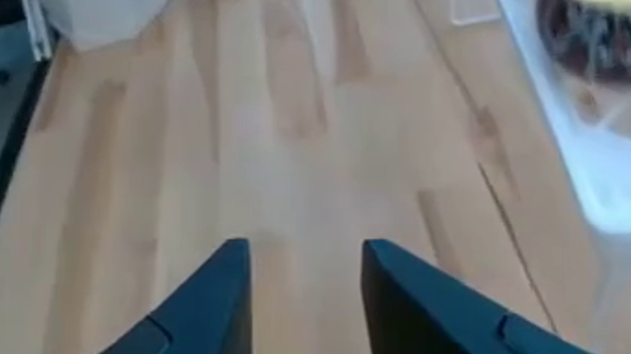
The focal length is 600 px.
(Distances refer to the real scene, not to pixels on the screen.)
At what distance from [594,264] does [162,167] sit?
30.3 centimetres

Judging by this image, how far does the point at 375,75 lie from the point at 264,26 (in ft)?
0.477

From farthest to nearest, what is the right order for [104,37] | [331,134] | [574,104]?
[104,37]
[331,134]
[574,104]

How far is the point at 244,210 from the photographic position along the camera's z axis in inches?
16.50

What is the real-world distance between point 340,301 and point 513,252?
10.1 cm

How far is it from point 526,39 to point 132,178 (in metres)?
0.324

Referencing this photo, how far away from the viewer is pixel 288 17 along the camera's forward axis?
57.7cm

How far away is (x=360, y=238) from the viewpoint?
38.2 centimetres

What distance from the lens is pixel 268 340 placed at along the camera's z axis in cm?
34.6

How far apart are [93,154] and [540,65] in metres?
0.382

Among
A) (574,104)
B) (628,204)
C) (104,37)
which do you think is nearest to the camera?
(628,204)

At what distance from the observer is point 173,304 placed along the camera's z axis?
7.8 cm

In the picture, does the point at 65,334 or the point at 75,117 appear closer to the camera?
the point at 65,334

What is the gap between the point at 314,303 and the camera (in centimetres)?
35.7

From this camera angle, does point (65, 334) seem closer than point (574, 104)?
No

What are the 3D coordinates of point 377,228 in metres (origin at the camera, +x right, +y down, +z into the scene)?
(0.038, 0.032, 0.384)

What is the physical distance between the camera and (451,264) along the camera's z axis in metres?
0.356

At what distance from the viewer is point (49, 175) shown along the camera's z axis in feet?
1.617

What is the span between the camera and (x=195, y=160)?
1.528 feet

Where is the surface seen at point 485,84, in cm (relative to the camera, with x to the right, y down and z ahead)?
(12.2, -6.8, 45.3)

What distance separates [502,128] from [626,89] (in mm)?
206

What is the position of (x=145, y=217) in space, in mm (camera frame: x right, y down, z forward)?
(-124, 30, 434)

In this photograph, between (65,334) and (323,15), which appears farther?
(323,15)
